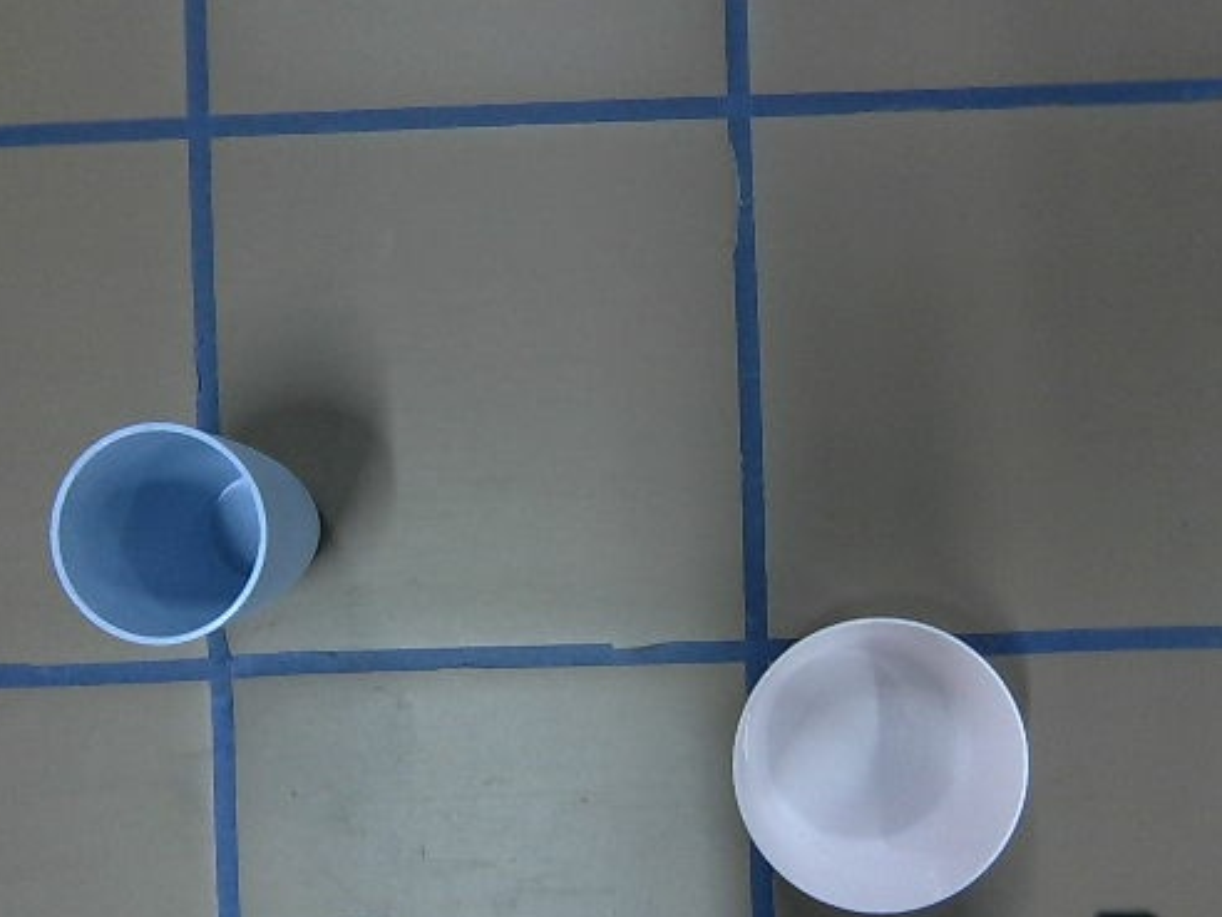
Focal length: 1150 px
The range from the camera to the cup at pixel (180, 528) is 49.6 centimeters.
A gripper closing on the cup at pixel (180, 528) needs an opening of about 9.1 centimeters.
